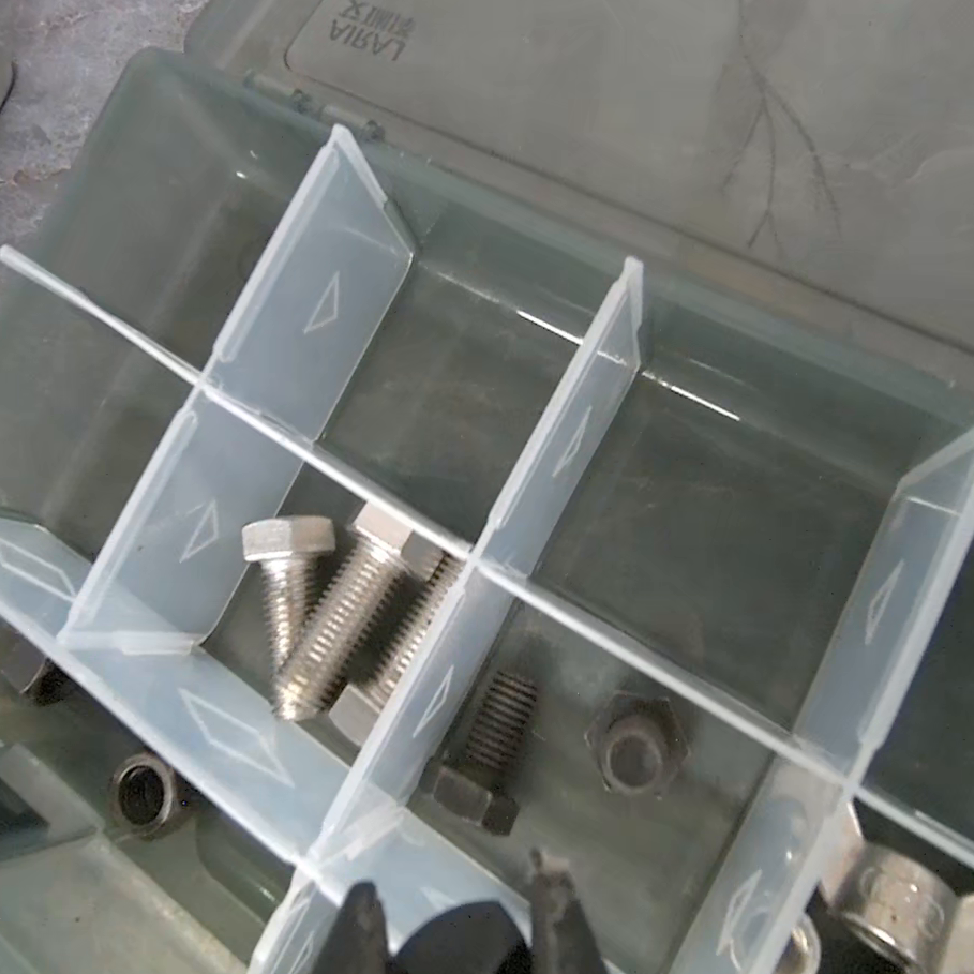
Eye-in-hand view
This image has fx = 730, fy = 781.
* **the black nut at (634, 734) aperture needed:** 2.1cm
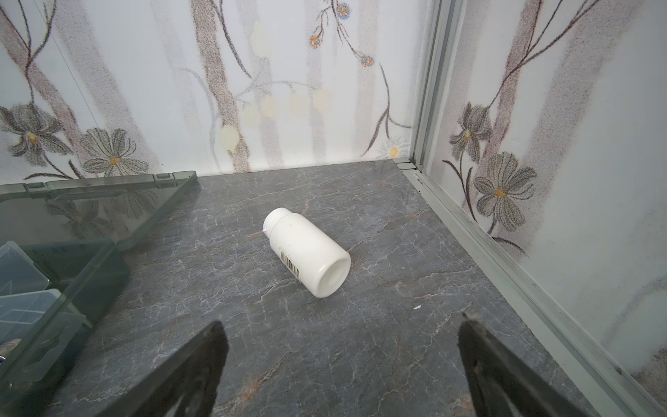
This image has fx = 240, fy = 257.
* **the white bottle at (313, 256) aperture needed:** 4.9cm
